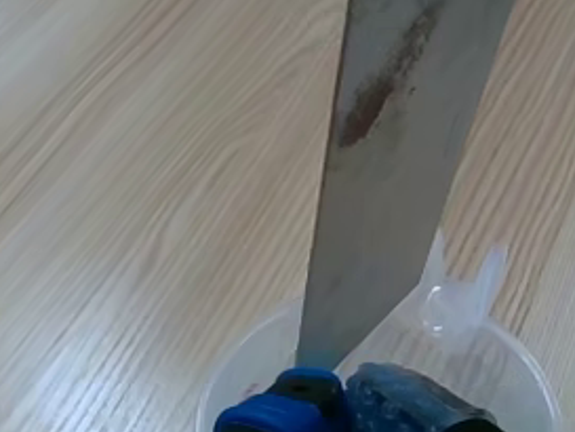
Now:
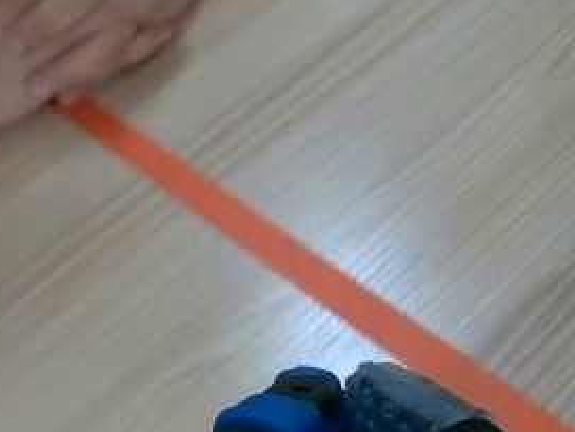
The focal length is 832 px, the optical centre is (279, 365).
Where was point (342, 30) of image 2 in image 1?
out of view
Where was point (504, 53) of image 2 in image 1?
[85, 262]
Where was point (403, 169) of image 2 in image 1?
out of view
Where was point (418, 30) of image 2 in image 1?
out of view
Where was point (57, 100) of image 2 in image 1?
out of view
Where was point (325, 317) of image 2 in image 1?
out of view
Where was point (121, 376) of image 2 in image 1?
out of view
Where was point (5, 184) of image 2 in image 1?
out of view
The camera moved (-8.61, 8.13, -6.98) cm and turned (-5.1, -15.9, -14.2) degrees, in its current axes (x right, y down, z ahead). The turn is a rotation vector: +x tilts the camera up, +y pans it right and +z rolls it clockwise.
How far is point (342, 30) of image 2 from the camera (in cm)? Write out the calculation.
Match in image 1: out of view, so can't triangulate
Depth by eye ≈ 47.4 cm
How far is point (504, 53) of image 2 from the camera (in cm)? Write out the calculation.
Match in image 1: (85, 262)
Lens distortion: small
With the camera's turn undone = (85, 262) rotated by (5.1, 15.9, 14.2) degrees = (356, 173)
Shift in x = 356 - 504 = -148 px
Pixels from centre = 356 - 279 = 77 px
Depth = (focal length · move right - pixels from centre · move ahead) / shift = (832 · (-8.61) - 77 · (-6.98)) / (-148) = (-7163.52 - (-537.46)) / (-148) = -6626.06 / (-148) = 44.8 cm
